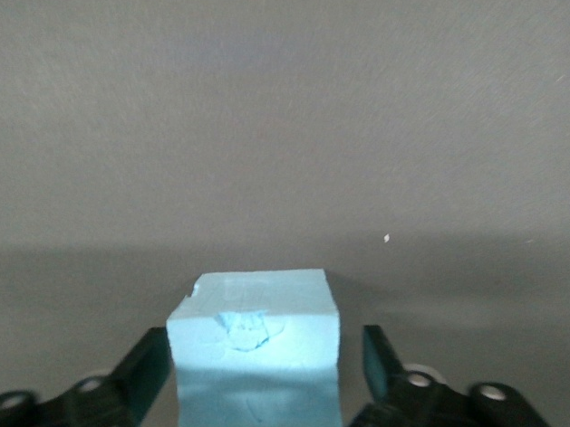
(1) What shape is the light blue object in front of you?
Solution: A rectangular block
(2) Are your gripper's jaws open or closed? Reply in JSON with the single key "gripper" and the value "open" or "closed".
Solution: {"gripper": "open"}
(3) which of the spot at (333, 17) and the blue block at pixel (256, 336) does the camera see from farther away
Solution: The spot at (333, 17) is deeper.
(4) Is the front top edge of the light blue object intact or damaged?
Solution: Damaged, with a chip or dent
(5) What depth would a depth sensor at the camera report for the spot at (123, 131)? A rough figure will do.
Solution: 17 cm or so.
